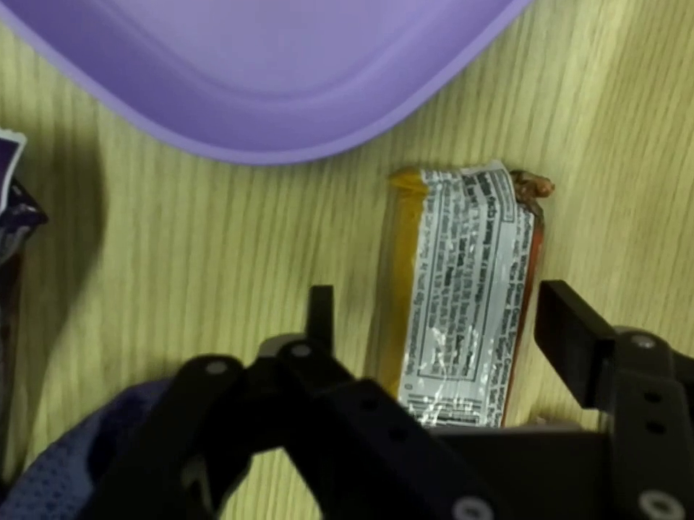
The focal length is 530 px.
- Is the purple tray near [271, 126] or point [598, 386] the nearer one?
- point [598, 386]
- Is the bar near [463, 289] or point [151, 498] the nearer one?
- point [151, 498]
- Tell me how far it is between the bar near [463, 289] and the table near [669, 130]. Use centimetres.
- approximately 8.8 centimetres
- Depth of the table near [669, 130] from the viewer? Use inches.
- approximately 6.7 inches
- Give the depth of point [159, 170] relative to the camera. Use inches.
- approximately 6.8 inches
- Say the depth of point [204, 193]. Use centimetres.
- approximately 17.3 centimetres
